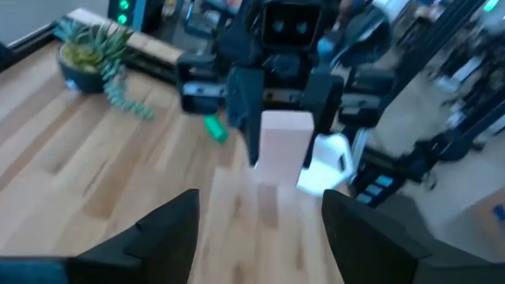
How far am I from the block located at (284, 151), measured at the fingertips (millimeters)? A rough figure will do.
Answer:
~76mm.
